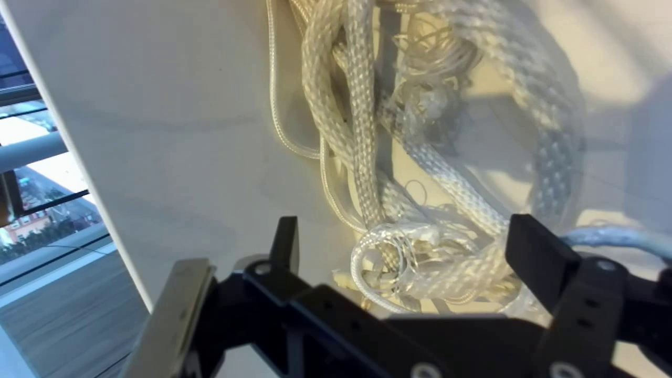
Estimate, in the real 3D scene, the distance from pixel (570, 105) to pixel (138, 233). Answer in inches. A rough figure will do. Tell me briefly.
About 8 inches.
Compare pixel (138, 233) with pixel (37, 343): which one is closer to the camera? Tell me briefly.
Pixel (138, 233), by the look of it.
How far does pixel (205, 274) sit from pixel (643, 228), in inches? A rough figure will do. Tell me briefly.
Somewhere around 7 inches.
